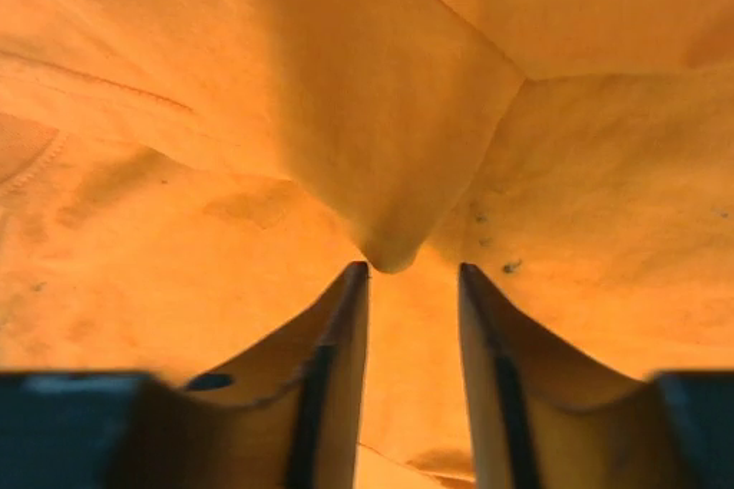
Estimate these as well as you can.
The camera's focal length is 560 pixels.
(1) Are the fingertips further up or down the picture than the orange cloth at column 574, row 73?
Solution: down
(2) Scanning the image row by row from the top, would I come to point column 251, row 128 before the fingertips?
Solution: yes
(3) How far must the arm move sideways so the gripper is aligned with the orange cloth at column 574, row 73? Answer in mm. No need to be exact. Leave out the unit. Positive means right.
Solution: +36
